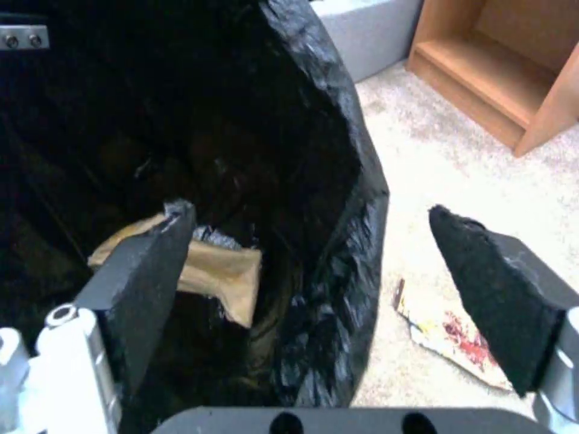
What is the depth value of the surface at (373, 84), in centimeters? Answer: 88.0
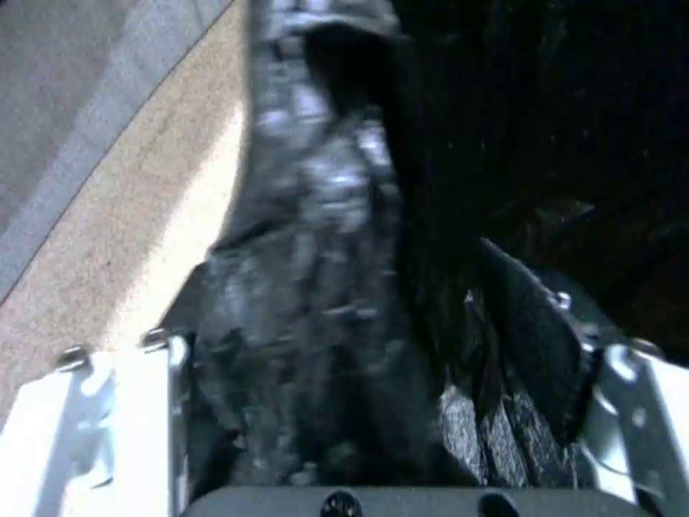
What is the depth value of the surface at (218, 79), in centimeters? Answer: 45.9
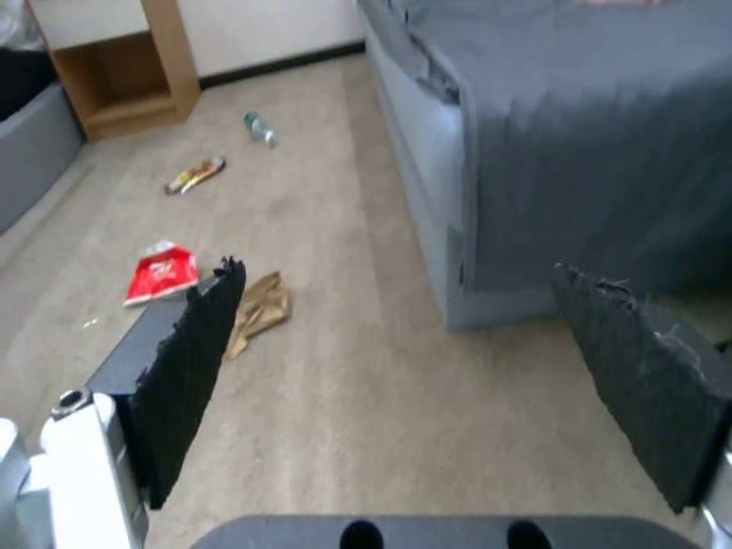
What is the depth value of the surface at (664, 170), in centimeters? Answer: 44.7
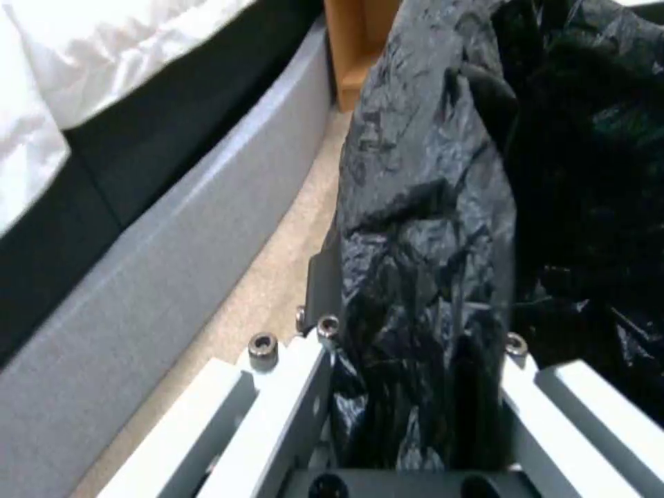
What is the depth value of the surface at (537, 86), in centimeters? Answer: 16.1
